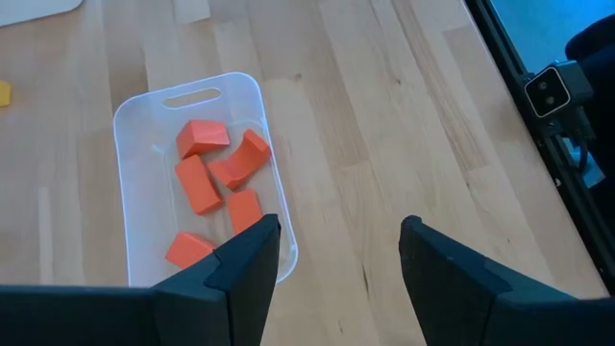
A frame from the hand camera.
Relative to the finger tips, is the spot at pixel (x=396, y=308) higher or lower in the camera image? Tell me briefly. The spot at pixel (x=396, y=308) is lower in the camera image.
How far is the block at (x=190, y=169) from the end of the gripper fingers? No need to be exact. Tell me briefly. Close to 271 millimetres.
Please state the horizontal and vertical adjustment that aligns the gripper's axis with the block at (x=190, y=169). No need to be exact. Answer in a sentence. It's 142 millimetres left and 55 millimetres down in the gripper's frame.
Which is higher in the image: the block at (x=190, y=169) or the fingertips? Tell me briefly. In the image, the block at (x=190, y=169) appears higher than the fingertips.
